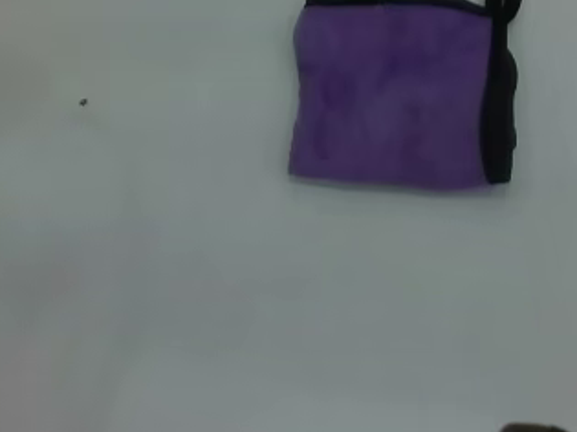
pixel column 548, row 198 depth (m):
0.55
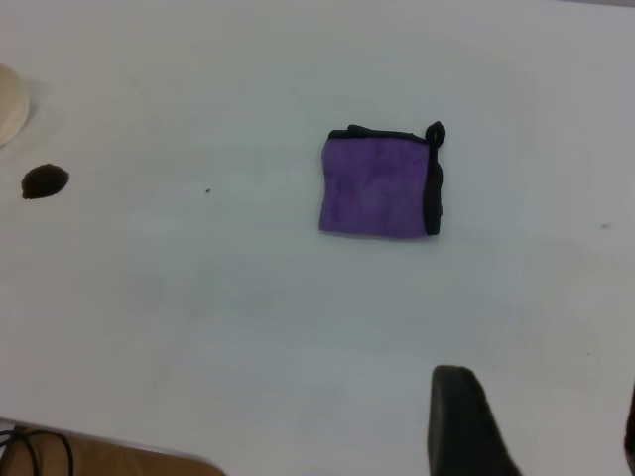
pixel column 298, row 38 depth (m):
0.70
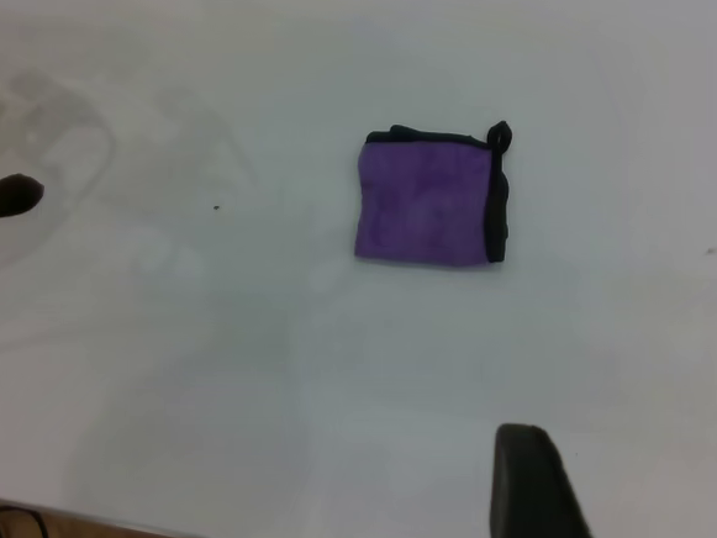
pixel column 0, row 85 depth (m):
0.66
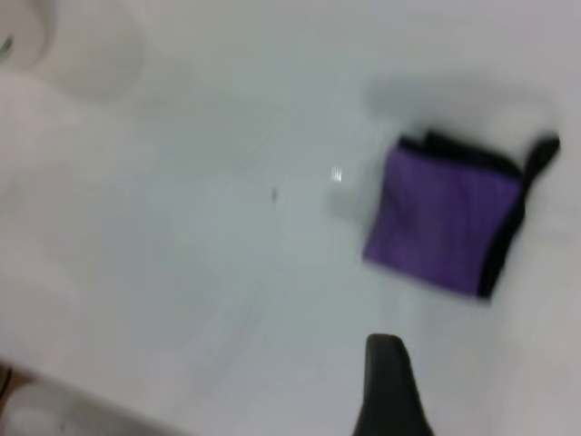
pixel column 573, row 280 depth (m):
0.44
